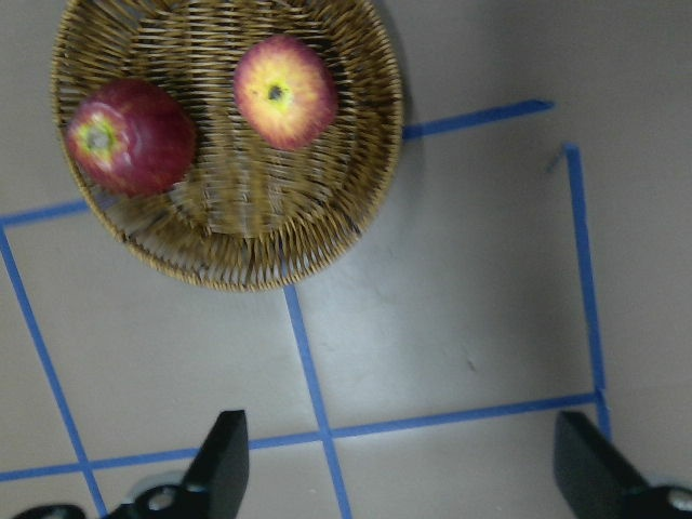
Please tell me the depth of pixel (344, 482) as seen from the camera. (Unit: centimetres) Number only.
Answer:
47.6
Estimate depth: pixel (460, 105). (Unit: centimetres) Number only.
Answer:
37.8
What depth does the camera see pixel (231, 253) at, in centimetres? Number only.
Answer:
40.2
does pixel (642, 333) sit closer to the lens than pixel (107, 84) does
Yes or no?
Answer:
No.
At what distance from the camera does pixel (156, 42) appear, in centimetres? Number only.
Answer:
37.6
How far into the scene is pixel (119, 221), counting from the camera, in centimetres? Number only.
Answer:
38.4
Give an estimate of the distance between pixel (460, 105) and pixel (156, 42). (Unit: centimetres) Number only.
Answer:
23.2
